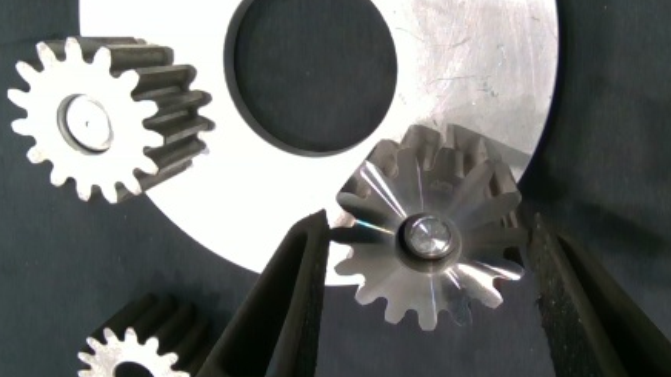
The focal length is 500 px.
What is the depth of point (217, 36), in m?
0.140
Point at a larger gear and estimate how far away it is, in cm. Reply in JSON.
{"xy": [114, 123], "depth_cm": 12.6}
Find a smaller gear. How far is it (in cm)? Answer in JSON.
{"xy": [148, 354], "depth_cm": 16.7}
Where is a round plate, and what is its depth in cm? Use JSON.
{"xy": [470, 17], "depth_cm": 13.1}
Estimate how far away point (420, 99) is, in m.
0.140
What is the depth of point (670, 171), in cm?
15.1
